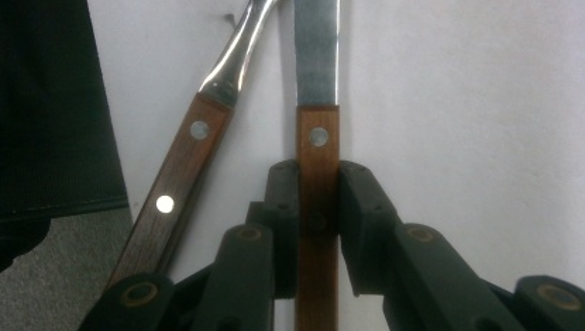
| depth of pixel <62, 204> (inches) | 10 |
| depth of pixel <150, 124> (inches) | 4 |
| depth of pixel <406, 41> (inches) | 4 |
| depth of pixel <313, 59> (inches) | 3 |
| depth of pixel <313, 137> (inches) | 3 |
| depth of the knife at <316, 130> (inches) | 3 |
